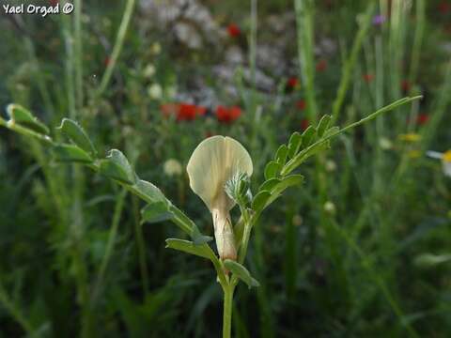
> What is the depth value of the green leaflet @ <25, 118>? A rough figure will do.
19 centimeters.
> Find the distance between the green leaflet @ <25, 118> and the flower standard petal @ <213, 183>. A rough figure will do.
4 centimeters.
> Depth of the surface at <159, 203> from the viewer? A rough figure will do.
20 centimeters.
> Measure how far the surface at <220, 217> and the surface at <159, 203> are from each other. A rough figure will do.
2 centimeters.
